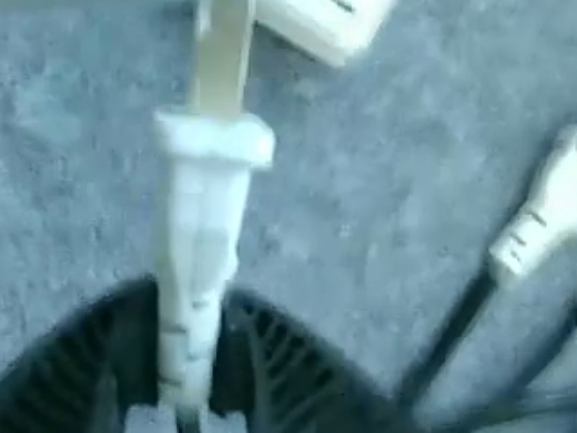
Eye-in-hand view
The camera sees the white two-prong plug at (195, 246) at a depth of 4.2 inches.
Between the spot at pixel (44, 358) and the spot at pixel (540, 121), the more distant from the lens is the spot at pixel (540, 121).
Between the spot at pixel (430, 323) and the spot at pixel (233, 87), the one lying at greater depth is the spot at pixel (430, 323).
Along the camera's viewing axis, the spot at pixel (188, 219) is 4.1 inches out.
The distance from the white two-prong plug at (195, 246) to the spot at pixel (233, 87) is 0.8 inches.
